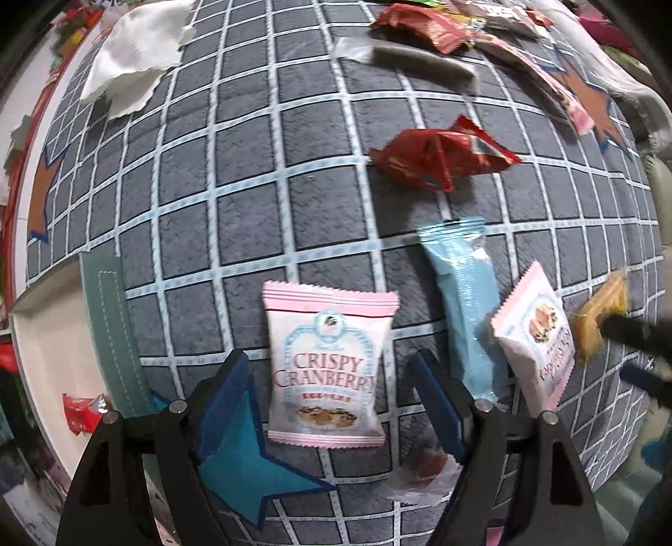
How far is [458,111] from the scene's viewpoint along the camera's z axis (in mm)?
113

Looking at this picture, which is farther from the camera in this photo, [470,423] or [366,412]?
[366,412]

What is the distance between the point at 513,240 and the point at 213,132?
0.179 meters

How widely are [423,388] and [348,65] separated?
0.180 m

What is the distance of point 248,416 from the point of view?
0.395 ft

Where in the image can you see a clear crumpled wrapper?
[424,470]

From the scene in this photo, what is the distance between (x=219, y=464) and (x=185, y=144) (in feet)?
0.650

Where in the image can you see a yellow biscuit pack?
(600,311)

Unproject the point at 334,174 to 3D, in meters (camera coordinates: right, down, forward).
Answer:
(0.001, -0.054, 0.116)

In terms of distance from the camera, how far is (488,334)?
107 mm

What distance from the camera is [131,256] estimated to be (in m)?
0.121

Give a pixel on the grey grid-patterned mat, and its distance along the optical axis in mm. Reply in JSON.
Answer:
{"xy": [235, 139], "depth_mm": 117}

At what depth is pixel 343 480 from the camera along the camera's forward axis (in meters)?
0.122

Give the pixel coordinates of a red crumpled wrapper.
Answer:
[437,155]

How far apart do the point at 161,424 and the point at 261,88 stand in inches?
6.69

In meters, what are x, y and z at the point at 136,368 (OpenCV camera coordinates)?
(-0.124, 0.052, 0.123)

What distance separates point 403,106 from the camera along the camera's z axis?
114mm

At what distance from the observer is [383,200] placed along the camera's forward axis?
0.381 feet

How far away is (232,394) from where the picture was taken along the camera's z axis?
8.7 centimetres

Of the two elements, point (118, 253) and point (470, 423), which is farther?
point (118, 253)

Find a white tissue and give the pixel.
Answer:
[134,67]

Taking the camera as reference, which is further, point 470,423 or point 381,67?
point 381,67

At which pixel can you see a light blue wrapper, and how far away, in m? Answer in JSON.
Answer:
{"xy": [466, 311], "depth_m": 0.107}
